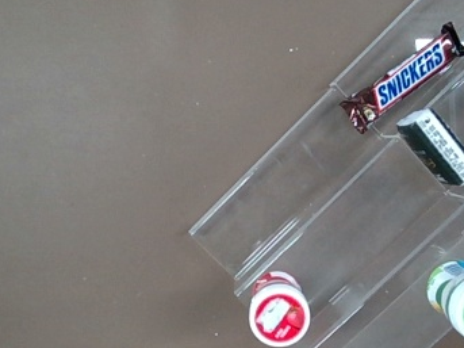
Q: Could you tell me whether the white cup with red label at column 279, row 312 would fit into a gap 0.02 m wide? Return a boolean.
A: False
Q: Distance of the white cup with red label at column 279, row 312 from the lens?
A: 0.444 m.
